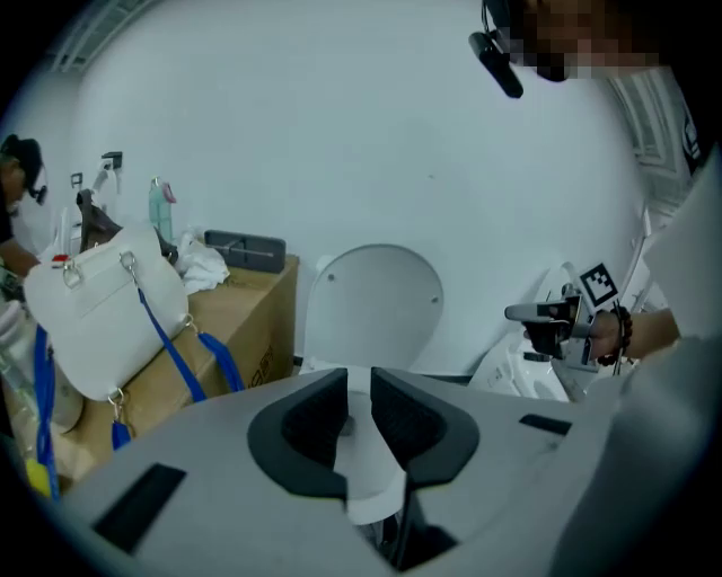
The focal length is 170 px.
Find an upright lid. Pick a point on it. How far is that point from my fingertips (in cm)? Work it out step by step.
Where the fingertips would meet: pixel (372, 364), depth ≈ 11.0 cm
Upright lid: pixel (372, 305), depth ≈ 44.5 cm
Ahead = object depth − fingertip depth = 44.5 − 11.0 = 33.5 cm
Right of the fingertips ≈ 2.4 cm
Down from the fingertips ≈ -0.2 cm
Distance = √(ahead² + right² + down²) = √(33.5² + 2.4² + (-0.2)²) = 33.6 cm
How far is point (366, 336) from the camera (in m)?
0.48
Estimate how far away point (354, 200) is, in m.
0.54
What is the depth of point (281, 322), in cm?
55.5
